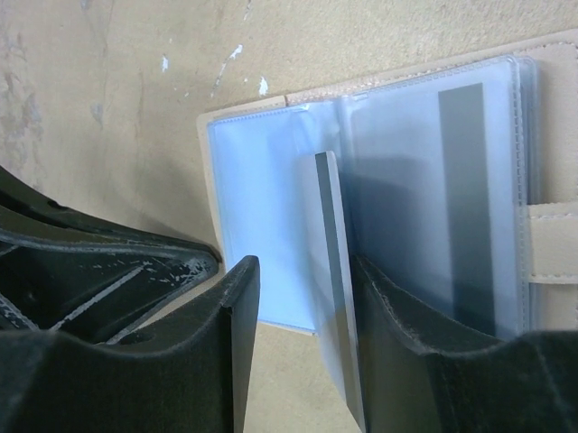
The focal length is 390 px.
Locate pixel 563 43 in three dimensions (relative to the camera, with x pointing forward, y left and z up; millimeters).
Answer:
(99, -72, 45)

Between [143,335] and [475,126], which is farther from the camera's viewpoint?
[475,126]

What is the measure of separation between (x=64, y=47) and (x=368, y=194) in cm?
25.3

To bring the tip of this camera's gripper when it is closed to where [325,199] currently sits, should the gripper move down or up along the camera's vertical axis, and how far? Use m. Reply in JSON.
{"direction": "up", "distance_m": 0.023}

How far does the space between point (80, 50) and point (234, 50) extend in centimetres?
14.5

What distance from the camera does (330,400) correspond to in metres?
0.183

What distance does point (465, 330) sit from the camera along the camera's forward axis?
0.250ft

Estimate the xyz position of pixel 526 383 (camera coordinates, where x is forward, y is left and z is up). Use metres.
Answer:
(0.035, -0.022, -0.015)

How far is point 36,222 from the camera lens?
6.81 inches

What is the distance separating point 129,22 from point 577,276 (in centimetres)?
23.9

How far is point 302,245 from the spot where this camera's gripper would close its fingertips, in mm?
13

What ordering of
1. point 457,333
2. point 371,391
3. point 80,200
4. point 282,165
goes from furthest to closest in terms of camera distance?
point 80,200 → point 282,165 → point 371,391 → point 457,333

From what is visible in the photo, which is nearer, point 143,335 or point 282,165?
point 143,335

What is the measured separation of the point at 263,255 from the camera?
0.181 meters

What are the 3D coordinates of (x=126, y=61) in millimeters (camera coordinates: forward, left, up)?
(230, 93, 89)

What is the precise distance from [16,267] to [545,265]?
201 mm

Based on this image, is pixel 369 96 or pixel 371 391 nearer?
pixel 371 391

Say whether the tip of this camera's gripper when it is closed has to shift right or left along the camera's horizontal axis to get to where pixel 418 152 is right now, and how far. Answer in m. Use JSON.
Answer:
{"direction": "right", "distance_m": 0.033}

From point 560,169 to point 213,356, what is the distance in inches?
4.05

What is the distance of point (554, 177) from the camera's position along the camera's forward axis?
0.348ft

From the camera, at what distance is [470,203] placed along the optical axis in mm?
110

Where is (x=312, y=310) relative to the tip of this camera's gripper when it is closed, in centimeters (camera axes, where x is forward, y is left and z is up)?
(1.6, -0.4, -2.2)

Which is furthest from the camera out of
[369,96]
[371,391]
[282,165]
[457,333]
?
[282,165]

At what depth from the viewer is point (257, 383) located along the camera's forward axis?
21.6 centimetres

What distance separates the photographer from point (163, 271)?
194mm

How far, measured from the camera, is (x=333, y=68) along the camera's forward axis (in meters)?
0.144

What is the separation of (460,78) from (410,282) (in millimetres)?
65
